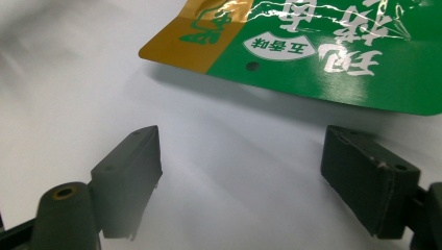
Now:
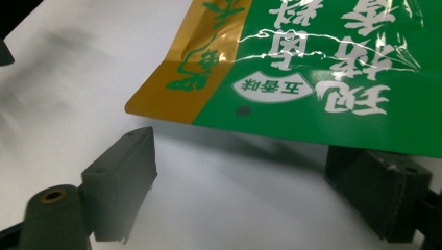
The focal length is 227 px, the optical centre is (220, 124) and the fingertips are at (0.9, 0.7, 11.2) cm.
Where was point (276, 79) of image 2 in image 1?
[283, 39]
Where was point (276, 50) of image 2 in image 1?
[286, 14]
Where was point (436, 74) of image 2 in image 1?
[423, 41]
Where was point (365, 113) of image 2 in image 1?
[357, 73]
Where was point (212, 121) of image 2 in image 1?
[223, 73]
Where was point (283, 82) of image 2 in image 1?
[289, 43]
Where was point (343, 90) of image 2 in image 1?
[342, 52]
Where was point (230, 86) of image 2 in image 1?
[241, 44]
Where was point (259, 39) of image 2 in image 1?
[271, 4]
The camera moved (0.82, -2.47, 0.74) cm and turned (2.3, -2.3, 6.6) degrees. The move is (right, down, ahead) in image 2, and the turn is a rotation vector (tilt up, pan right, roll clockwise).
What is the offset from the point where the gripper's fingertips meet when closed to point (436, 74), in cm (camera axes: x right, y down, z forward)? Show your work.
Match in image 1: (423, 41)
Lens distortion: small
Corrected for the turn = (423, 41) rotated by (-2.3, 2.3, -6.6) degrees = (426, 25)
Disparity in y = 25 − 74 = -49 px
Pixels from centre = 25 − 124 = -99 px
Depth = (focal length × move down − pixels from centre × move ahead) / disparity = (227 × (-2.47) − (-99) × 0.74) / (-49) = (-560.69 − (-73.26)) / (-49) = -487.43 / (-49) = 9.9 cm
Right of the camera = (x − centre x) × depth / focal length = (436 − 220) × 9.9 / 227 = 9.4 cm
Down from the camera = (y − centre y) × depth / focal length = (74 − 124) × 9.9 / 227 = -2.2 cm
From the fingertips = (right, down, depth) − fingertips = (9.4, -2.2, 9.9) − (0.9, 0.7, 11.2) = (8.5, -2.9, -1.3) cm
Would the fingertips close on that exact spot? no
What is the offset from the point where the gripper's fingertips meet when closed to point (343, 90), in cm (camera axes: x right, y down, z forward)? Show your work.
Match in image 1: (342, 52)
Lens distortion: small
Corrected for the turn = (342, 52) rotated by (-2.3, 2.3, -6.6) degrees = (344, 46)
Disparity in y = 46 − 90 = -44 px
Pixels from centre = 46 − 124 = -78 px
Depth = (focal length × move down − pixels from centre × move ahead) / disparity = (227 × (-2.47) − (-78) × 0.74) / (-44) = (-560.69 − (-57.72)) / (-44) = -502.97 / (-44) = 11.4 cm
Right of the camera = (x − centre x) × depth / focal length = (343 − 220) × 11.4 / 227 = 6.2 cm
Down from the camera = (y − centre y) × depth / focal length = (90 − 124) × 11.4 / 227 = -1.7 cm
From the fingertips = (right, down, depth) − fingertips = (6.2, -1.7, 11.4) − (0.9, 0.7, 11.2) = (5.3, -2.4, 0.2) cm
Would the fingertips close on that exact spot? no
